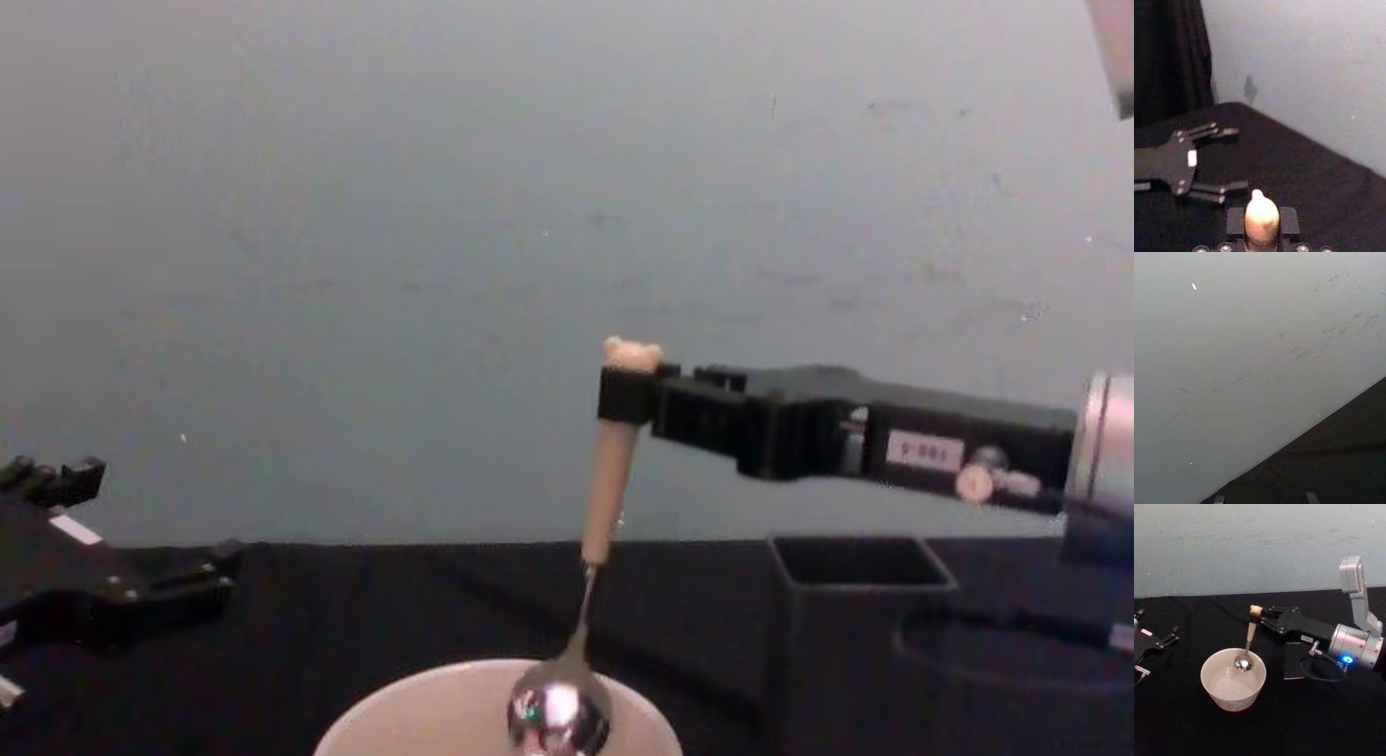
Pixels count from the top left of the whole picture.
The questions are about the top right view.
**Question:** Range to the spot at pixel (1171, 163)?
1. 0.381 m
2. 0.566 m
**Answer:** 1

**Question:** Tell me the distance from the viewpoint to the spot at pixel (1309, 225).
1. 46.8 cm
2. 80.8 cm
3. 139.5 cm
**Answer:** 1

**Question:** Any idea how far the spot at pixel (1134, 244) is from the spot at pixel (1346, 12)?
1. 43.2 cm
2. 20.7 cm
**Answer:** 1

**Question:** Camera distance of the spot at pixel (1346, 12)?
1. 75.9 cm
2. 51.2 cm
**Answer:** 2

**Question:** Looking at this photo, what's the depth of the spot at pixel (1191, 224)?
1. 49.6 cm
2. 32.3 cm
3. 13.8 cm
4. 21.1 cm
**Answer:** 1

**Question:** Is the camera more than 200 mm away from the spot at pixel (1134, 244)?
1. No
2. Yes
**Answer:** 2

